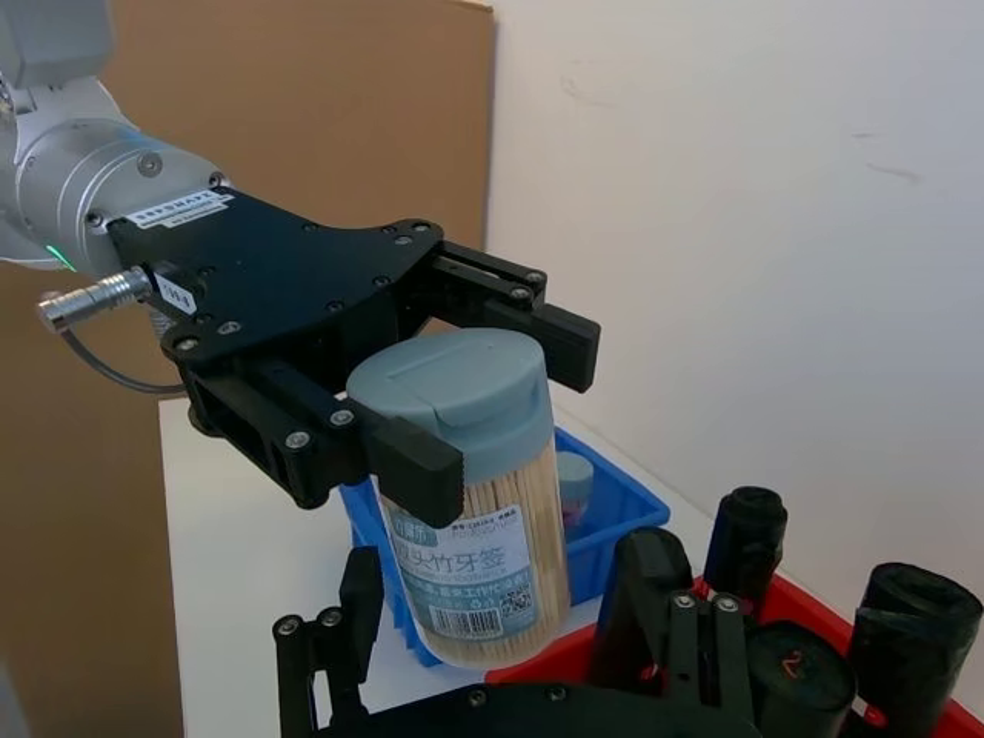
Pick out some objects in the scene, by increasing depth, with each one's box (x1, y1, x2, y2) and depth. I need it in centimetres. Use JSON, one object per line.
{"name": "black cylinder", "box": [747, 621, 855, 738], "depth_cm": 24.5}
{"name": "black cylinder", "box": [847, 563, 982, 738], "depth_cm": 28.8}
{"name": "black cylinder", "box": [704, 486, 787, 617], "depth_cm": 36.4}
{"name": "red plastic basket", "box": [486, 577, 984, 738], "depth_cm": 37.5}
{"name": "small plastic bottle", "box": [557, 452, 593, 535], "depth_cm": 53.2}
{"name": "blue plastic basket", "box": [341, 429, 670, 666], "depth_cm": 54.9}
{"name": "brown cardboard sheet", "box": [0, 0, 494, 738], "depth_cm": 77.3}

